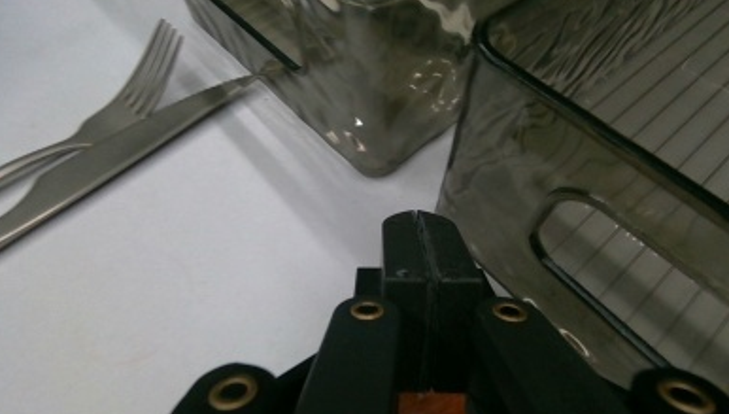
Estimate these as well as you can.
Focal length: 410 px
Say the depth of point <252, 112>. About 18.5 centimeters
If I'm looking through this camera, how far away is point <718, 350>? About 12.2 centimeters
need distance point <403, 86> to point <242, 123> About 8.4 centimeters
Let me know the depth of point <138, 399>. About 12.5 centimeters
